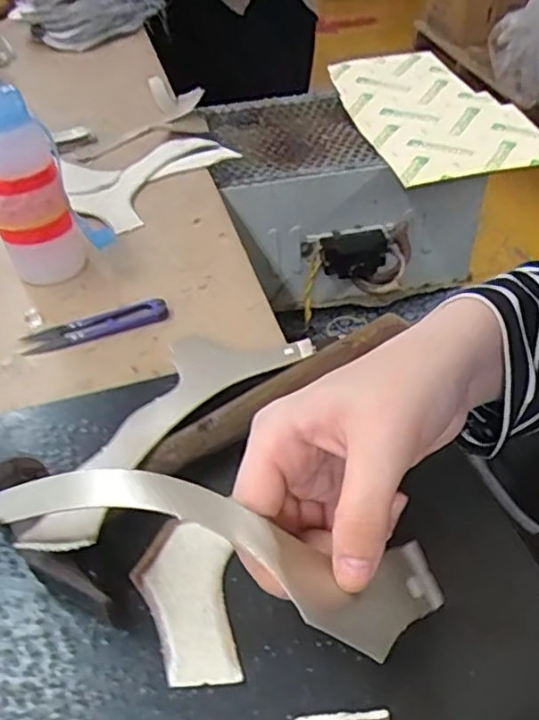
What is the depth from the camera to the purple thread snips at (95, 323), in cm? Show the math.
Edge pixels: (22, 347), (167, 307)
Physical span parallel to the image plane ≈ 10.8 cm
Span in pixels = sqrt((167 - 22)^2 + (347 - 307)^2) = 150 px
Focal length ≈ 620 px
Distance from the camera = focal length * physical span / span in pixels = 620 * 10.8 / 150 = 44.6 cm
